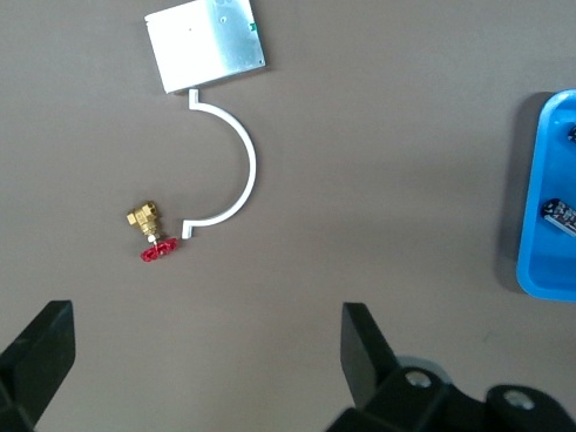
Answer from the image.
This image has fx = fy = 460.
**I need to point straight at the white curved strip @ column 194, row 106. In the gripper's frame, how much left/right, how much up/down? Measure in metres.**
0.044 metres to the left and 0.088 metres up

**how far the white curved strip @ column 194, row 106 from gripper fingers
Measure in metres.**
roughly 0.444 metres

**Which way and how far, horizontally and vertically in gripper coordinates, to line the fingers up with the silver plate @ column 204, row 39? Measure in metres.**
0.029 metres to the left and 0.170 metres up

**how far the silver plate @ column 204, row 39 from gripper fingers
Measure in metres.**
roughly 0.447 metres

